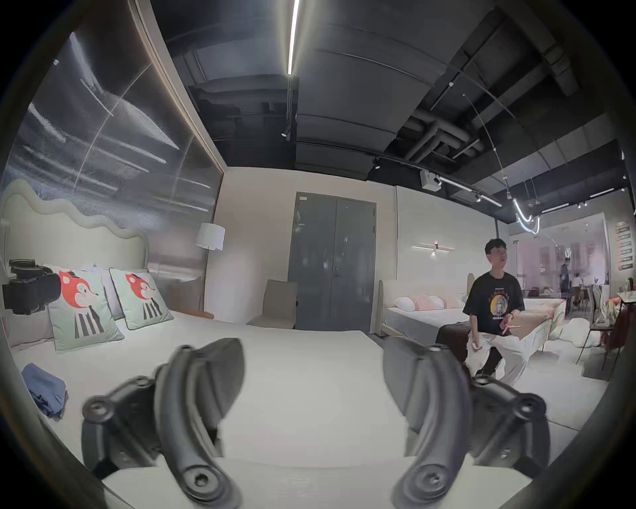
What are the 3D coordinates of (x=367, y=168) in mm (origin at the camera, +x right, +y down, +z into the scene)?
(846, -1478, 2917)

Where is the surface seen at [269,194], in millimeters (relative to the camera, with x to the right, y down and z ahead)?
(-834, -1042, 3036)

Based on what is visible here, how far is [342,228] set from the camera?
10.279 ft

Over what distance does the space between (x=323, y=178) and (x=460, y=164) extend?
10.412ft

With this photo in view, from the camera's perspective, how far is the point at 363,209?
3.22m

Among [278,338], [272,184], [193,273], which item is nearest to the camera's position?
[278,338]

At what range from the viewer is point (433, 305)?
253.5 cm

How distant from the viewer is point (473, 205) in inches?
144.43

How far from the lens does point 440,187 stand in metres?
3.38

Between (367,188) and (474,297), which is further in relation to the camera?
(367,188)

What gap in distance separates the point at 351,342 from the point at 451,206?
13.194 feet

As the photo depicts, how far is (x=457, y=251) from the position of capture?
3.37m

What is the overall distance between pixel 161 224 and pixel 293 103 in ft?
6.67

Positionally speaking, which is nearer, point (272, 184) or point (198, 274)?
point (198, 274)

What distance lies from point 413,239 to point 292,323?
2.69 m

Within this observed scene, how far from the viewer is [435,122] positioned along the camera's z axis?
2.22 m

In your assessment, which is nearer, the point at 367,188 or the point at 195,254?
the point at 195,254

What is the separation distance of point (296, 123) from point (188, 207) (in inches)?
70.23

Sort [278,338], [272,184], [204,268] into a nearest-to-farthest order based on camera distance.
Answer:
[278,338] → [204,268] → [272,184]

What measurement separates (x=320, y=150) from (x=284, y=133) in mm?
781

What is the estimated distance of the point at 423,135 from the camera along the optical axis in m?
2.56

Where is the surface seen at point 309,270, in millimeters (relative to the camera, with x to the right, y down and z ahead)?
(-131, 246, 2991)

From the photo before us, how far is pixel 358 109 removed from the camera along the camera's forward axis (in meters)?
1.69
